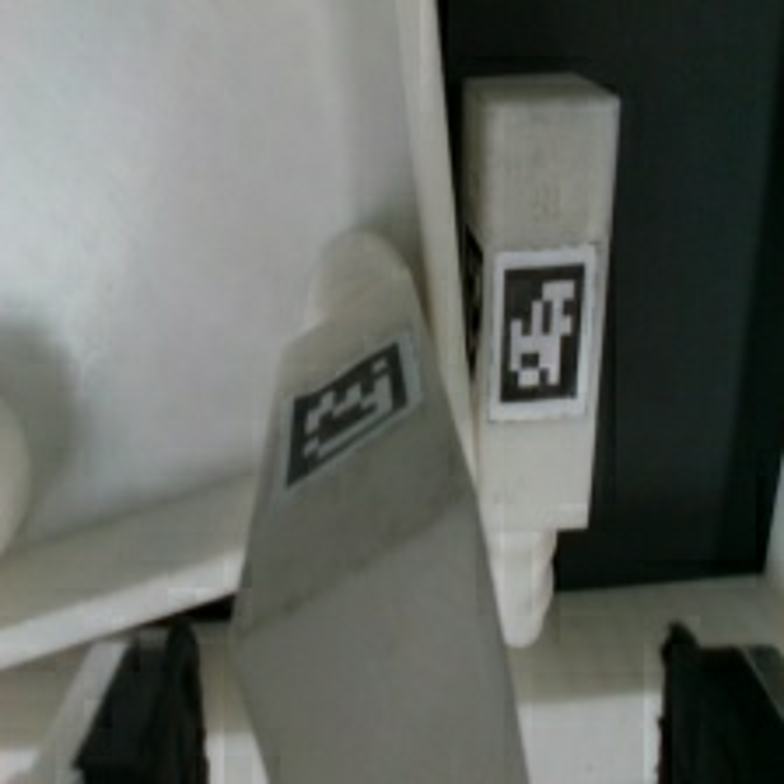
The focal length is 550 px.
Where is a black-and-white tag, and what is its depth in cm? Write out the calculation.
Location: (544, 299)
Endpoints: (496, 330), (590, 334)
Size in the image = sqrt((590 - 496)^2 + (334 - 330)^2) = 94 px
True size ≈ 2.4 cm
Distance = focal length * true size / size in the image = 550 * 2.4 / 94 = 14.0 cm
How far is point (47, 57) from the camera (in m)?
0.137
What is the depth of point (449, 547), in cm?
6.3
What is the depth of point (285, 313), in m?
0.155
